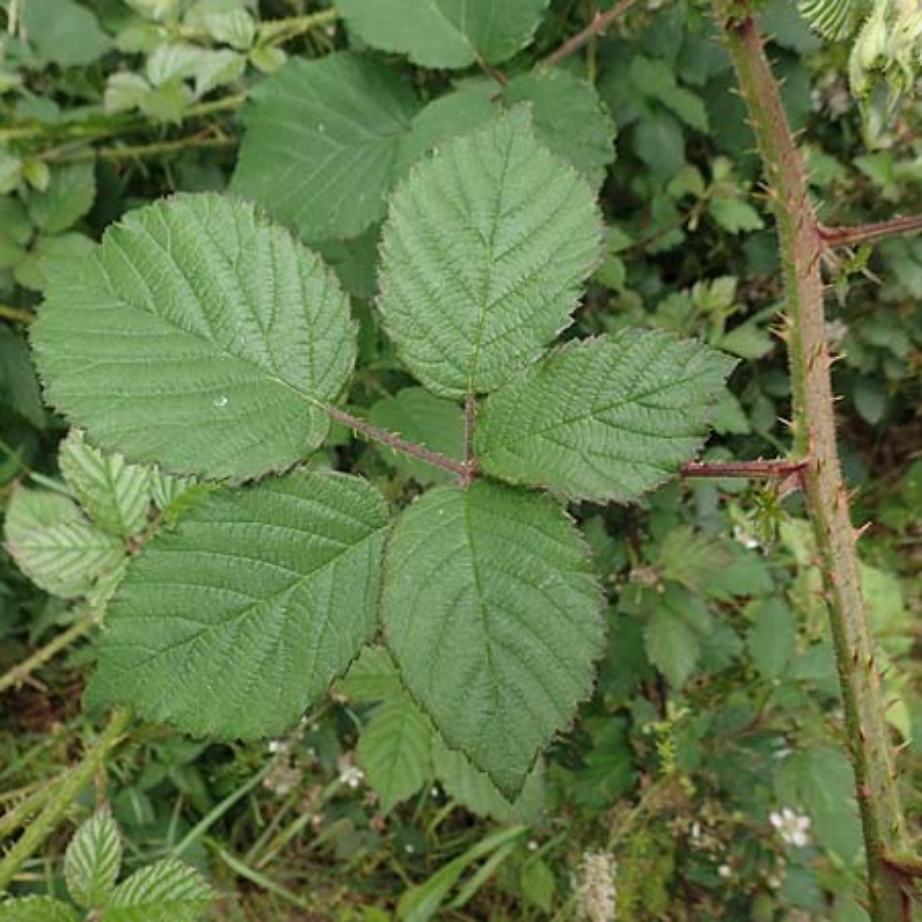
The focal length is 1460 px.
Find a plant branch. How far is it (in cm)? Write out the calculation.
Position in the image: (400, 443)
Edge pixels: (326, 410), (472, 474)
Apparent size = sqrt((472 - 326)**2 + (474 - 410)**2) = 159 px
Physical size ~ 3.8 cm
Distance from the camera = focal length * physical size / apparent size = 1460 * 3.8 / 159 = 34.9 cm
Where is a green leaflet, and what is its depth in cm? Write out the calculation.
Position in the image: (197, 339)
Edge pixels: (42, 314), (353, 363)
Apparent size = sqrt((353 - 42)**2 + (363 - 314)**2) = 315 px
Physical size ~ 7.7 cm
Distance from the camera = focal length * physical size / apparent size = 1460 * 7.7 / 315 = 35.7 cm
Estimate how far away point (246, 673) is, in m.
0.343
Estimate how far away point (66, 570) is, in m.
0.447
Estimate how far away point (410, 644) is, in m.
0.336
